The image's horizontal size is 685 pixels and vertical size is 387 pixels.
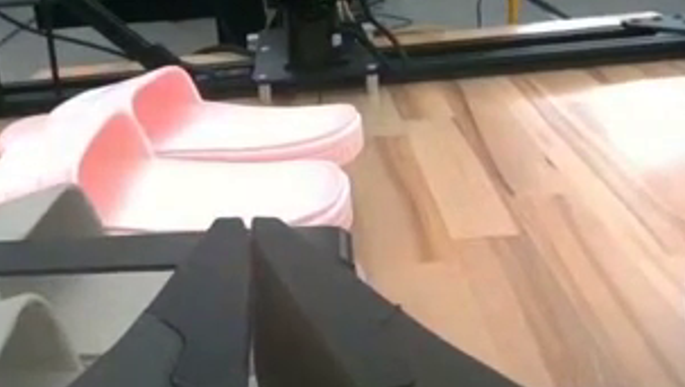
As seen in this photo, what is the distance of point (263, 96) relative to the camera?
73.9 centimetres

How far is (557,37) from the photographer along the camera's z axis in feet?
2.70

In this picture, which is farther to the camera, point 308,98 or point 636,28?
point 636,28

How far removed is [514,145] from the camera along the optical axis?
611 mm

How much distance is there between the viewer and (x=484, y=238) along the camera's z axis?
48.5cm

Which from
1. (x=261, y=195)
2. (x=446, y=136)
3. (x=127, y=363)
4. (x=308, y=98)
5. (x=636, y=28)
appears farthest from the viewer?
(x=636, y=28)

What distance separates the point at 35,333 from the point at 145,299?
71 millimetres

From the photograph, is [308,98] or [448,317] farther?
[308,98]

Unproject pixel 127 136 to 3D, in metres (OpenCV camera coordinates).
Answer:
(-0.125, -0.032, 0.416)

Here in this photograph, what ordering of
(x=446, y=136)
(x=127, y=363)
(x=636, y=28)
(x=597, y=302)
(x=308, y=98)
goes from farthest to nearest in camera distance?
(x=636, y=28), (x=308, y=98), (x=446, y=136), (x=597, y=302), (x=127, y=363)

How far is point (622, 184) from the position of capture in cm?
54.4

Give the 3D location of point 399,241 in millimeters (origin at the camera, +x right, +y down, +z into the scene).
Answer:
(32, 29, 485)

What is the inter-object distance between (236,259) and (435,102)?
0.63 m

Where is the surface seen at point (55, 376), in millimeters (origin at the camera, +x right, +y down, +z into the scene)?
(-98, 63, 245)

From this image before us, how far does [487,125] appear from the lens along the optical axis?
64.7 centimetres

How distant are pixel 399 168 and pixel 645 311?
0.693ft

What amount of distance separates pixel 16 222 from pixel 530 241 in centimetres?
30.9

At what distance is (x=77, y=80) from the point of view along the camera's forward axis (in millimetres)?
788

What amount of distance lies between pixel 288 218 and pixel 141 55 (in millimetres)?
440

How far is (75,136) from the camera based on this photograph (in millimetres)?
380

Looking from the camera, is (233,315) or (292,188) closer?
(233,315)

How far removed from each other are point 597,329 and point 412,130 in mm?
281

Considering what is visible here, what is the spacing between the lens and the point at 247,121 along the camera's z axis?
47.9cm
